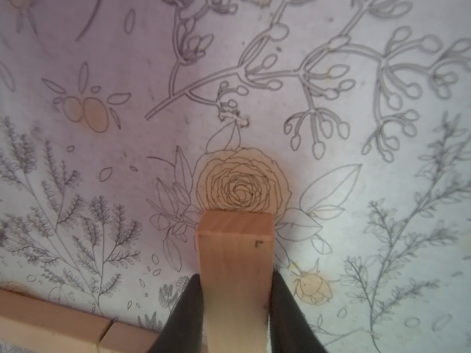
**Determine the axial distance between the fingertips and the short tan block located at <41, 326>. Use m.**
0.008 m

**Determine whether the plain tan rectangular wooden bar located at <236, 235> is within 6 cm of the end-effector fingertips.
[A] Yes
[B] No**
A

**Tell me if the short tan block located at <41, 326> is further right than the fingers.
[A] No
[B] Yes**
A

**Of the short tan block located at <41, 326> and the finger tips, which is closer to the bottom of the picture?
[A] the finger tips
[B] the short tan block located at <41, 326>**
B

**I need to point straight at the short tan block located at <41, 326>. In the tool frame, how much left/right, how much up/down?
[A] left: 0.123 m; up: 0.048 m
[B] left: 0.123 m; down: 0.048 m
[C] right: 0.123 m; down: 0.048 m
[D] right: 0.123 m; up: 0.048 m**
B

